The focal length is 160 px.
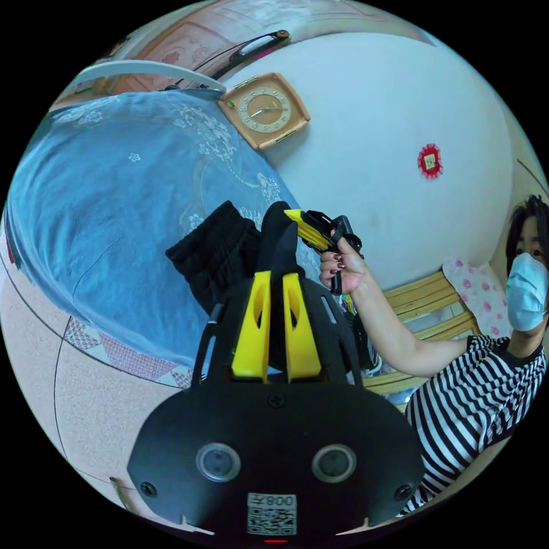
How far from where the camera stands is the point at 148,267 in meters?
0.21

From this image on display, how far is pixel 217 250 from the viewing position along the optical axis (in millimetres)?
286

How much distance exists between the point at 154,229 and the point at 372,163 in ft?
4.68

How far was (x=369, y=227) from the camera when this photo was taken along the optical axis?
1380mm

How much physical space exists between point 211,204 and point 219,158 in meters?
0.27

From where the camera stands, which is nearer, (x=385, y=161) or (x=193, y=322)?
(x=193, y=322)

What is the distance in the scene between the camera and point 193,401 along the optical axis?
0.145 feet

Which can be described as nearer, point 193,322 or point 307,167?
point 193,322

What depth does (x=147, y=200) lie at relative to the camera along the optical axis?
22.4 cm

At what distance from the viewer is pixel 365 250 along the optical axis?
158.2 cm

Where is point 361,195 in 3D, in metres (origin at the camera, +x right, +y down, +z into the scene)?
(0.715, -0.707, 1.144)

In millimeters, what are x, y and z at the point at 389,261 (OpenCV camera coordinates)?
(1377, -215, 1696)

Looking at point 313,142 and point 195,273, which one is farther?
point 313,142

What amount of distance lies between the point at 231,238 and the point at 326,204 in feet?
3.94

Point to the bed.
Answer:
(102,189)

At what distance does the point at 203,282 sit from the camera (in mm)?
251

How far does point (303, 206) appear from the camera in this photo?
1284 millimetres

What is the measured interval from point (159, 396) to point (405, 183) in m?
2.30
